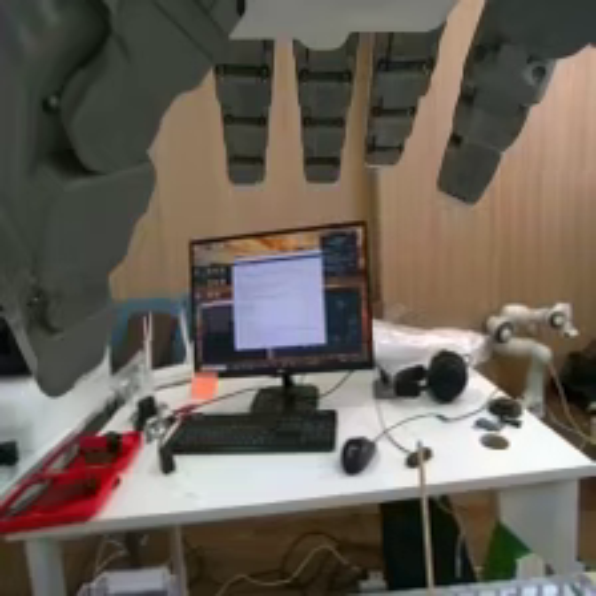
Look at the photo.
How far is it from the point at [530, 150] over to the point at [453, 222] (m)? No need to be exact.
0.7 m.

The flat rectangular monitor at [280, 307] — depth (m)? No need to be exact.
1.1 m.

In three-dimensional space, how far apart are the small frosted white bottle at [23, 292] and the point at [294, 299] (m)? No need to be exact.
No small frosted white bottle in view, so I can't say.

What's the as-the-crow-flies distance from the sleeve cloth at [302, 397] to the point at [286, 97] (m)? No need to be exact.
I don't see any sleeve cloth in this image.

